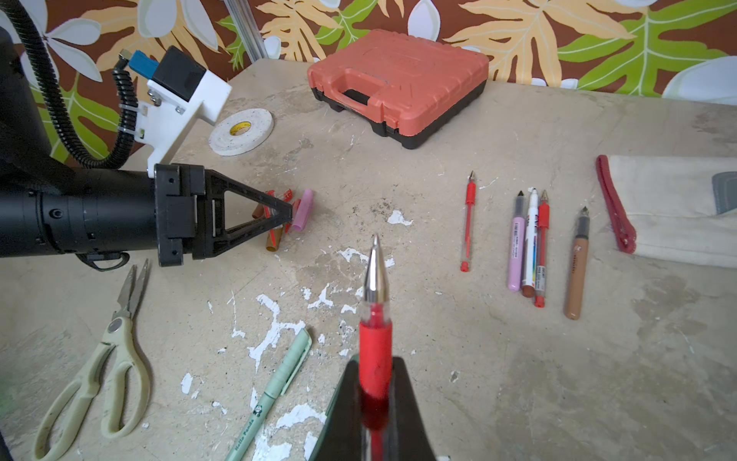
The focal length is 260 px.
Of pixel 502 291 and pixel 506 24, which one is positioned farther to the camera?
pixel 506 24

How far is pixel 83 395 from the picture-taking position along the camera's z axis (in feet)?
0.83

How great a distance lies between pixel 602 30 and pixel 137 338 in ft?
2.35

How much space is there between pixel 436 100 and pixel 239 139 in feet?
1.12

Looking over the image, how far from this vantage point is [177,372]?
0.26 meters

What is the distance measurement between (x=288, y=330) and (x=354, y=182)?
19.9 centimetres

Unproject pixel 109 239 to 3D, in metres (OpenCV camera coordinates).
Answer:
(-0.174, 0.007, 0.175)

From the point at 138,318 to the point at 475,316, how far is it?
37.7 cm

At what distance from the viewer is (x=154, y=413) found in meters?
0.24

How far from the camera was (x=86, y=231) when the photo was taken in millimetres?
167

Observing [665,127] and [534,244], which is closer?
[534,244]

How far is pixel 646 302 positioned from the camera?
0.747ft

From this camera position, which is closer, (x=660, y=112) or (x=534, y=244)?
(x=534, y=244)

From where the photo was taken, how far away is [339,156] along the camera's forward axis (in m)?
0.41

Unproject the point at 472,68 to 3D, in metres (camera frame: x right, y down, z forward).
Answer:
(0.154, -0.221, 0.383)

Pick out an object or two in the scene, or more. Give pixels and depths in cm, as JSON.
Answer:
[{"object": "sixth red pen", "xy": [375, 344], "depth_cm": 7.9}]

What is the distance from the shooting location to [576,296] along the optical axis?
0.760ft

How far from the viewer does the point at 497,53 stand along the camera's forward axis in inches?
18.10
